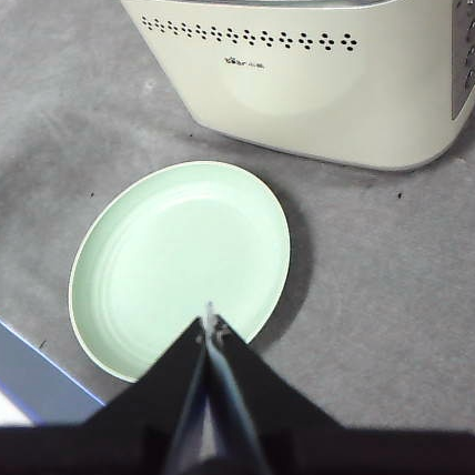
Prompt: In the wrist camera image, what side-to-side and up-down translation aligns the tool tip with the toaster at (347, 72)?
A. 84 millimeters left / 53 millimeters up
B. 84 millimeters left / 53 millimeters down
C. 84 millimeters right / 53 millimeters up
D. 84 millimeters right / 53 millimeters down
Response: C

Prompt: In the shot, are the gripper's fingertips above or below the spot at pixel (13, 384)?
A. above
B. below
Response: A

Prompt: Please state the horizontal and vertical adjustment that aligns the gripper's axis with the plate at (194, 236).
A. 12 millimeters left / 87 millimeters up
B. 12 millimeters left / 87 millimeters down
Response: B

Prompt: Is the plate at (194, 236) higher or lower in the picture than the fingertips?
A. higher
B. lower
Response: A

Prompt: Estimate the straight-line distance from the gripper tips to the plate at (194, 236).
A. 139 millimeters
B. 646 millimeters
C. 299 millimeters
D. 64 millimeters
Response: C

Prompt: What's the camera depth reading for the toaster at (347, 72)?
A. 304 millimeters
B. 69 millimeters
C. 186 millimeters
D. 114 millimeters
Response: A

